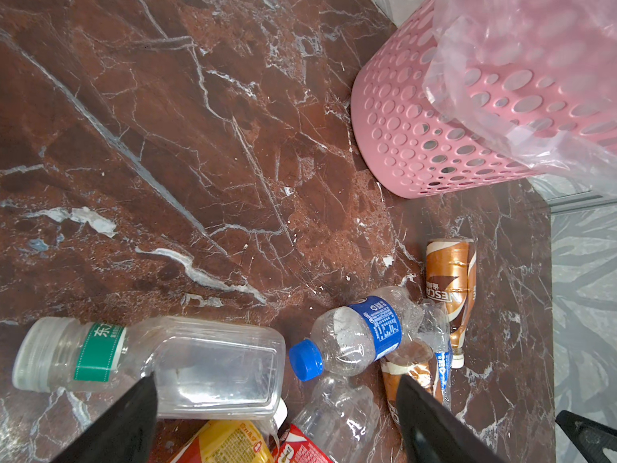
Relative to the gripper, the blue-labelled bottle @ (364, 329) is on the right.
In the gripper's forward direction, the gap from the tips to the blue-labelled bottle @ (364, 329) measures 5.0in.
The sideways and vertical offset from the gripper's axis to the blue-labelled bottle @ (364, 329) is 3.3in to the right and 3.8in down.
